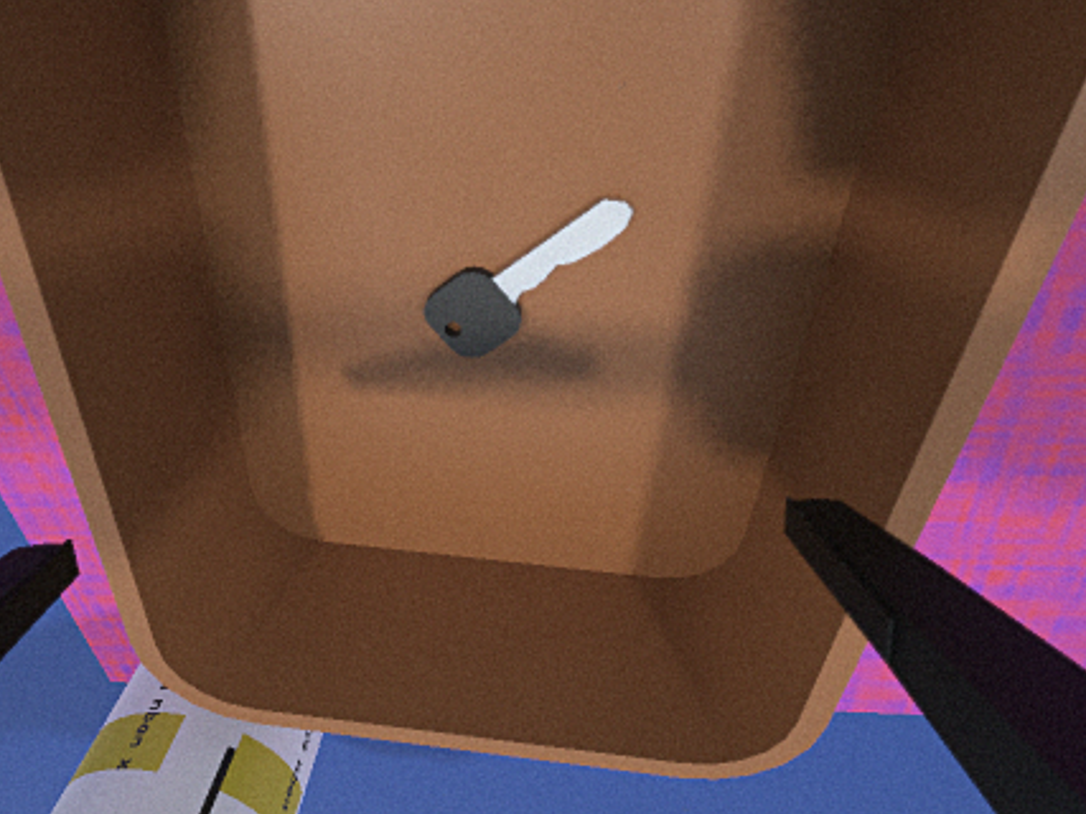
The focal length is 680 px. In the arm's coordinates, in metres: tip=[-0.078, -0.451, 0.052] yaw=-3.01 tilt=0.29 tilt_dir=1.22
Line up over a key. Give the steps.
Key: at (497, 293)
Going straight down, the gripper lands at: (480, 332)
Offset right in the picture ≈ 0.004 m
Offset up in the picture ≈ 0.011 m
Picture right, in the arm's axes = (cos(yaw), sin(yaw)) = (cos(-3.01), sin(-3.01)) = (-0.991, -0.131)
Picture up, in the arm's axes = (-sin(yaw), cos(yaw)) = (0.131, -0.991)
Move = offset right × picture right + offset up × picture up = 0.004 × (-0.991, -0.131) + 0.011 × (0.131, -0.991) = (-0.003, -0.011) m
Target = tip + move = (-0.078, -0.451) + (-0.003, -0.011) = (-0.081, -0.462) m
Length of the move = √((-0.003)² + (-0.011)²) = 0.011 m
Lined up before moving (within 0.02 m)? 0.011 < 0.02, so yes
